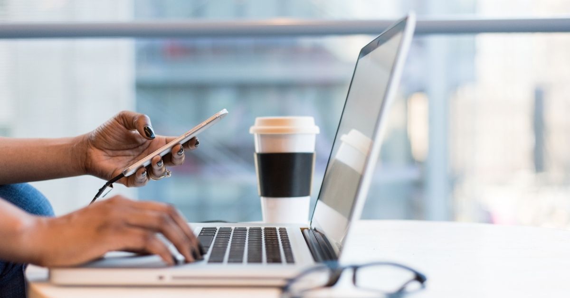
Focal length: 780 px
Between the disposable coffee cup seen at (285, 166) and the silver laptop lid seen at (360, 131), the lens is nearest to the silver laptop lid.
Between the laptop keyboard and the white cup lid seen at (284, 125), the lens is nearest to the laptop keyboard.
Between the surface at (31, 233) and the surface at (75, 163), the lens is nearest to the surface at (31, 233).
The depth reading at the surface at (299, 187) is 101.1 cm.
